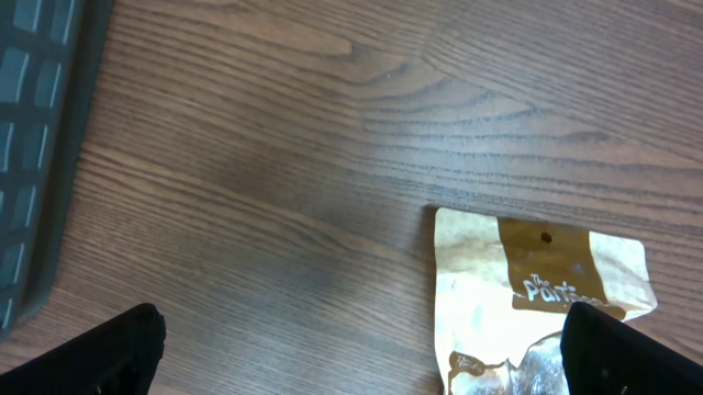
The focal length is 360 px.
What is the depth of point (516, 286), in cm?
23.4
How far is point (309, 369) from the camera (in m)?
0.270
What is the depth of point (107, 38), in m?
0.244
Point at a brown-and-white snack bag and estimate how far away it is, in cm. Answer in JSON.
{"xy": [521, 268], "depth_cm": 23.9}
